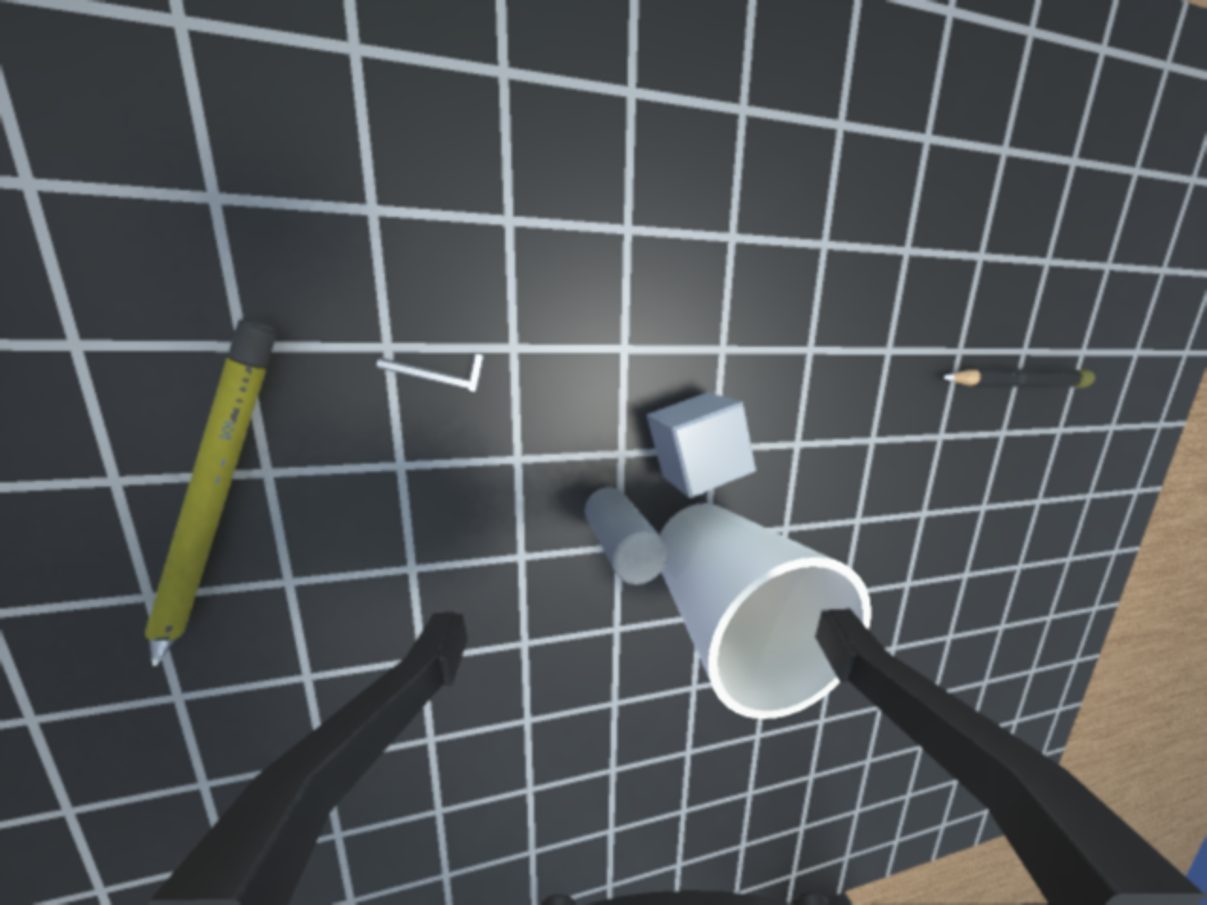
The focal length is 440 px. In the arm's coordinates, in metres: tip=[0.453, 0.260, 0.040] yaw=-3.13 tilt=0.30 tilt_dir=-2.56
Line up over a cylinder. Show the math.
Cylinder: pixel (625, 536)
Spot straight below the gripper: (580, 509)
Offset right in the image ≈ 0.007 m
Offset up in the image ≈ 0.008 m (measured in the arm's xy plane; from this camera angle, the point appears below the landing spot)
Image right, in the arm's axes = (cos(yaw), sin(yaw)) = (cos(-3.13), sin(-3.13)) = (-1.000, -0.012)
Image up, in the arm's axes = (-sin(yaw), cos(yaw)) = (0.012, -1.000)
Move = offset right × image right + offset up × image up = 0.007 × (-1.000, -0.012) + 0.008 × (0.012, -1.000) = (-0.007, -0.008) m
Target = tip + move = (0.453, 0.260) + (-0.007, -0.008) = (0.446, 0.252) m
Distance to move = √((-0.007)² + (-0.008)²) = 0.011 m
Lined up before moving (within 0.02 m)? 0.011 < 0.02, so yes
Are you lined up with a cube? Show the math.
Cube: pixel (702, 442)
Spot straight below the gripper: (580, 509)
Offset right in the image ≈ 0.046 m
Offset up in the image ≈ 0.037 m
Image right, in the arm's axes = (cos(yaw), sin(yaw)) = (cos(-3.13), sin(-3.13)) = (-1.000, -0.012)
Image up, in the arm's axes = (-sin(yaw), cos(yaw)) = (0.012, -1.000)
Move = offset right × image right + offset up × image up = 0.046 × (-1.000, -0.012) + 0.037 × (0.012, -1.000) = (-0.046, -0.038) m
Target = tip + move = (0.453, 0.260) + (-0.046, -0.038) = (0.407, 0.222) m
Distance to move = √((-0.046)² + (-0.038)²) = 0.060 m
Lined up (within 0.02 m)? 0.060 ≥ 0.02, so no
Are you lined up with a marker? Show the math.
Marker: pixel (210, 483)
Spot straight below the gripper: (580, 509)
Offset right in the image ≈ -0.140 m
Offset up in the image ≈ 0.031 m
Image right, in the arm's axes = (cos(yaw), sin(yaw)) = (cos(-3.13), sin(-3.13)) = (-1.000, -0.012)
Image up, in the arm's axes = (-sin(yaw), cos(yaw)) = (0.012, -1.000)
Move = offset right × image right + offset up × image up = -0.140 × (-1.000, -0.012) + 0.031 × (0.012, -1.000) = (0.140, -0.029) m
Target = tip + move = (0.453, 0.260) + (0.140, -0.029) = (0.593, 0.231) m
Distance to move = √(0.140² + (-0.029)²) = 0.143 m
Lined up (within 0.02 m)? 0.143 ≥ 0.02, so no
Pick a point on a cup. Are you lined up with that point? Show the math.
Cup: pixel (770, 621)
Spot straight below the gripper: (580, 509)
Offset right in the image ≈ 0.080 m
Offset up in the image ≈ -0.049 m
Image right, in the arm's axes = (cos(yaw), sin(yaw)) = (cos(-3.13), sin(-3.13)) = (-1.000, -0.012)
Image up, in the arm's axes = (-sin(yaw), cos(yaw)) = (0.012, -1.000)
Move = offset right × image right + offset up × image up = 0.080 × (-1.000, -0.012) + (-0.049) × (0.012, -1.000) = (-0.081, 0.048) m
Target = tip + move = (0.453, 0.260) + (-0.081, 0.048) = (0.372, 0.308) m
Distance to move = √((-0.081)² + 0.048²) = 0.094 m
Lined up (within 0.02 m)? 0.094 ≥ 0.02, so no
